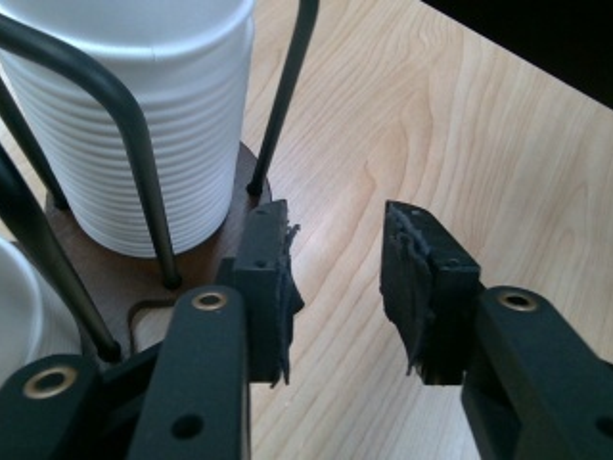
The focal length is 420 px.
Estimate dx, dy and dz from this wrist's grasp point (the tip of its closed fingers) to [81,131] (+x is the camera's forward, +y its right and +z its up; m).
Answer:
(0.003, -0.071, 0.036)

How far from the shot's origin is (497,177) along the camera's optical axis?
28.1 cm

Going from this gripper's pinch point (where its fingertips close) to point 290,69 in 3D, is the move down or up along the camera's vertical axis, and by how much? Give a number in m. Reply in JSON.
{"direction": "up", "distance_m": 0.066}

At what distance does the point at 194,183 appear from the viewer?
0.500 ft

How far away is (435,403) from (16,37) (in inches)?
8.07

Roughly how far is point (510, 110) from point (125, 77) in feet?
0.984

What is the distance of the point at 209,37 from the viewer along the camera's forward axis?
0.106 meters

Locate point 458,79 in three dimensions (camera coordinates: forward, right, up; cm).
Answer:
(32.3, 11.7, 11.6)

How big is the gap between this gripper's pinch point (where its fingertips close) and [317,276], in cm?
10.3

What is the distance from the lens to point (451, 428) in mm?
193

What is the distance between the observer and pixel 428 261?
8.0 centimetres

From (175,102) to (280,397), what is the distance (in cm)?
13.1

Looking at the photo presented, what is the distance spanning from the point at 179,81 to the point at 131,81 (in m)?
0.012

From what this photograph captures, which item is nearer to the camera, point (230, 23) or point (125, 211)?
point (230, 23)

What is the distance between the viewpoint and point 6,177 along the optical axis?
0.073 metres

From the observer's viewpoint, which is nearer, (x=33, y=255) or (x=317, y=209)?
(x=33, y=255)

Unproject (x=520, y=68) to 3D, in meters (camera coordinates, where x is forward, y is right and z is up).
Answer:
(0.351, 0.178, 0.135)

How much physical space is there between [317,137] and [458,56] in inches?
6.36

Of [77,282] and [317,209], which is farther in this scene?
[317,209]

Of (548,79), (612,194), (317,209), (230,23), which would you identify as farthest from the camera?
(548,79)

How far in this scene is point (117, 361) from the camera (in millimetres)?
165

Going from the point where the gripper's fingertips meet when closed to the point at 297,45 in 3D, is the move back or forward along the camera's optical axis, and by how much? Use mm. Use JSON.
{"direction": "forward", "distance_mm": 30}

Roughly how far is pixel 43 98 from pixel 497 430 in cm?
13.1

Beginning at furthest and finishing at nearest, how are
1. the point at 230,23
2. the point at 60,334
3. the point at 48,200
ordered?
the point at 48,200 → the point at 60,334 → the point at 230,23

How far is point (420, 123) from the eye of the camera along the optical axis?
289mm

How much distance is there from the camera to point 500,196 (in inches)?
10.74

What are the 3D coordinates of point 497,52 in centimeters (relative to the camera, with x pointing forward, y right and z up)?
(35.4, 16.1, 15.0)
